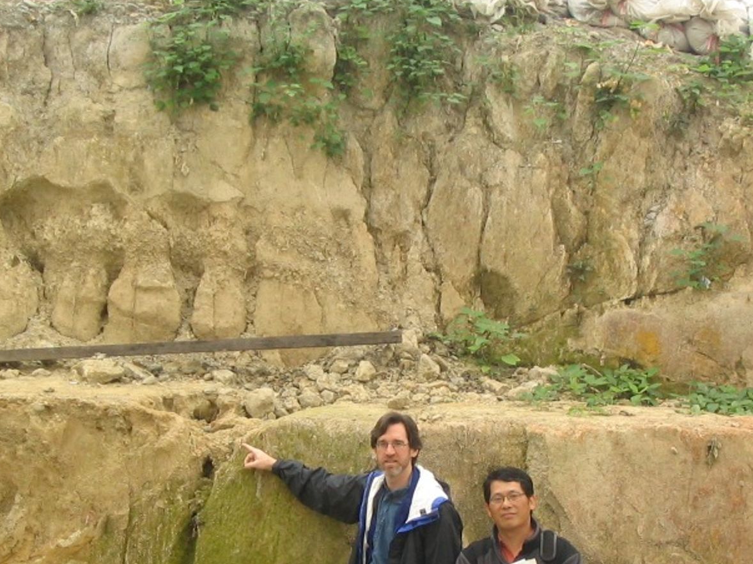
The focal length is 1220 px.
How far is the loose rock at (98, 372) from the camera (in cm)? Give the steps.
Opposite edges: (77, 370), (124, 370)
Physical size ≈ 23.0 cm
Size in pixels = 124 − 77 = 47 px
Depth = focal length × physical size / size in pixels = 1220 × 23.0 / 47 = 597.0 cm
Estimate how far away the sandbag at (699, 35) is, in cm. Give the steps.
Opposite edges: (699, 17), (699, 55)
Physical size ≈ 22.4 cm
Size in pixels = 55 − 17 = 38 px
Depth = focal length × physical size / size in pixels = 1220 × 22.4 / 38 = 719.2 cm
